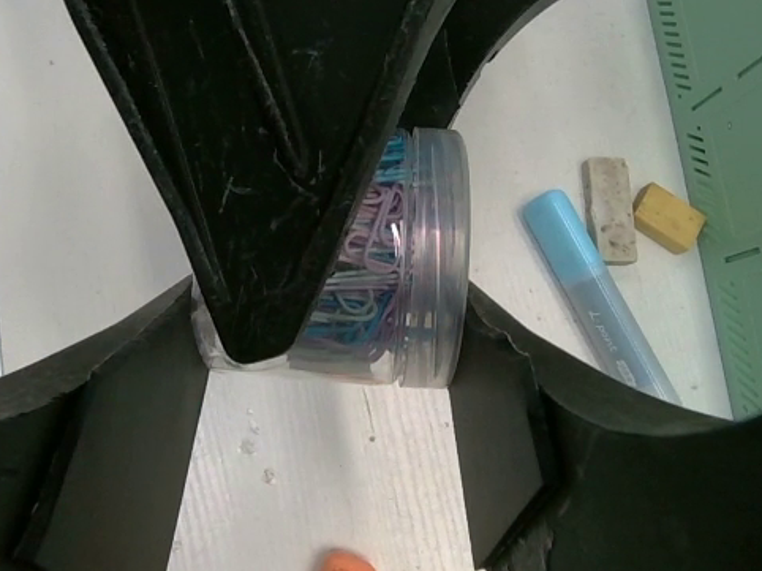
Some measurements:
- The orange-capped highlighter seen at column 350, row 567 is fixed in place; which horizontal direction should the blue highlighter seen at column 625, row 353 be shifted to reach it?
- Left
- Is the yellow eraser seen at column 663, row 215 too wide to fit between gripper fingers opened all the way to 1 centimeter? (yes/no)
- Yes
- Looking at the picture, would you say the orange-capped highlighter seen at column 350, row 567 is left or right of the yellow eraser seen at column 663, row 215?
- Left
- Is the grey eraser seen at column 606, row 176 thinner than 1 centimeter across? (yes/no)
- No
- which way should the grey eraser seen at column 606, row 176 move sideways to be horizontally centered in the image? one word please.
- Left
- In the wrist camera image, which vertical direction is the blue highlighter seen at column 625, row 353 from the yellow eraser seen at column 663, row 215? Reply with down or up.
- Down
- From the blue highlighter seen at column 625, row 353, which vertical direction in the image leads to the orange-capped highlighter seen at column 350, row 567? Say up or down.
- Down
- Going by the picture alone, is the grey eraser seen at column 606, row 176 up or down from the orange-capped highlighter seen at column 350, row 567? One word.
- Up
